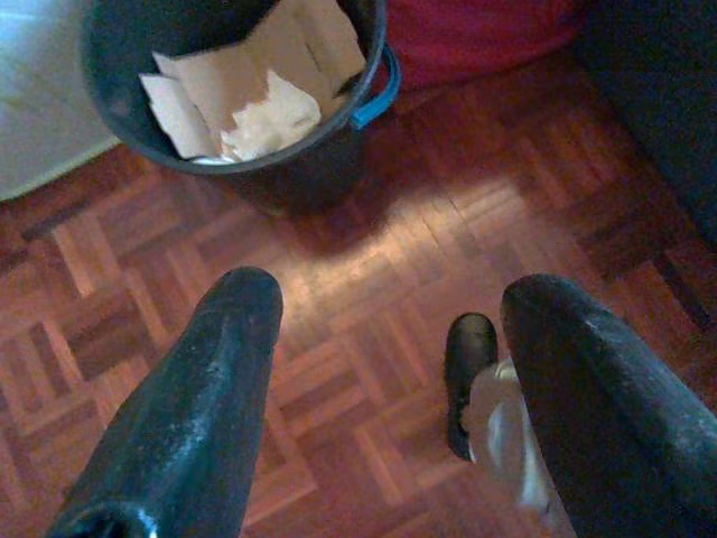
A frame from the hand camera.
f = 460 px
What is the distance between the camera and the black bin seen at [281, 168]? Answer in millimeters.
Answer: I'd say 409 millimeters.
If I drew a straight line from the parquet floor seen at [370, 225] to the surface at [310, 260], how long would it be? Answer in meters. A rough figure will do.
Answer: Roughly 0.10 meters.
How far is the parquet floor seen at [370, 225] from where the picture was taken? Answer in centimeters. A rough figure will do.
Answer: It's about 65 centimeters away.
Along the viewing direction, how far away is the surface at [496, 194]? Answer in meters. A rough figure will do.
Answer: The surface at [496, 194] sits about 0.65 meters away.
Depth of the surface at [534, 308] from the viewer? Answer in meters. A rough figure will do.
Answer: Roughly 0.09 meters.
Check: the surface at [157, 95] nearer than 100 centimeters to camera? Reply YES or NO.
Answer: YES
